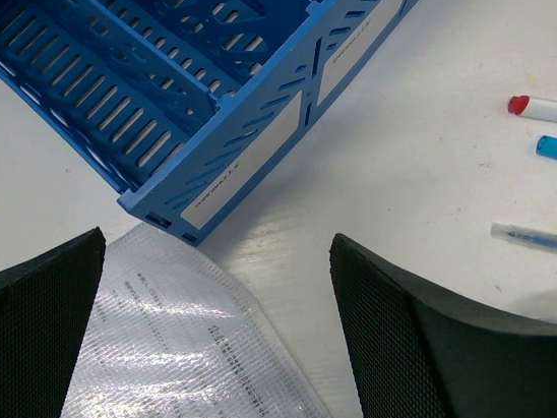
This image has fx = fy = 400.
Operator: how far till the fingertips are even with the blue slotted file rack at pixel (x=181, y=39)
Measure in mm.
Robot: 192 mm
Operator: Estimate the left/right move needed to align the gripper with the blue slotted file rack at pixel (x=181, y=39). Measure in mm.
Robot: Left: 33 mm
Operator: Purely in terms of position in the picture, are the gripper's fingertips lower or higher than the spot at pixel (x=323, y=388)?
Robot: Higher
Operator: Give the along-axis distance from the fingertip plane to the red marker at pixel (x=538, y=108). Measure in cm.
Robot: 12.2 cm
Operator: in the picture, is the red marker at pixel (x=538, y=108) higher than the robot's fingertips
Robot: Yes
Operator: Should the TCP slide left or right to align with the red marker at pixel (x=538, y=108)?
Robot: Right
